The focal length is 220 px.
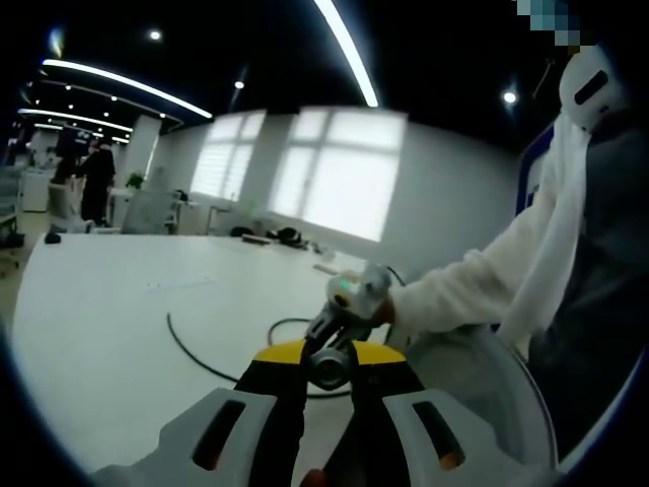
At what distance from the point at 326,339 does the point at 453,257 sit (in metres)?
2.417

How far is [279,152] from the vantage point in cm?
300.8

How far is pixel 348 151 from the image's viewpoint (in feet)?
8.696

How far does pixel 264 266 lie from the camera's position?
101.4 cm

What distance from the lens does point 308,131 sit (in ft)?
9.314

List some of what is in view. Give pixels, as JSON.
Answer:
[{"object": "small metal cable gland", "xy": [330, 368]}]

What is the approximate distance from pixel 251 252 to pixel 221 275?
0.492 m

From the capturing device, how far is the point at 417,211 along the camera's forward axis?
2.366 meters

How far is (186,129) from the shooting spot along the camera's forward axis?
3954 millimetres

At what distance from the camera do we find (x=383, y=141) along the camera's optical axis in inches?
97.76

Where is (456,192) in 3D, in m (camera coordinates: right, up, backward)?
(1.537, 0.613, -2.175)

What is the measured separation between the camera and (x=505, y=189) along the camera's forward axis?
1.911 metres

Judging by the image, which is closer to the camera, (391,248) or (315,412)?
(315,412)

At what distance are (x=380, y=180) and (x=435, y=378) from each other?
2520 mm

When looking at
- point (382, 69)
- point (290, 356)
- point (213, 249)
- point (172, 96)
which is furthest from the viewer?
point (172, 96)

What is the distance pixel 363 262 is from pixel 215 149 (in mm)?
3592

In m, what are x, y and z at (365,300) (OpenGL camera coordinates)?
(0.048, -0.072, -0.261)

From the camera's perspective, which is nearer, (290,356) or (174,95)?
(290,356)
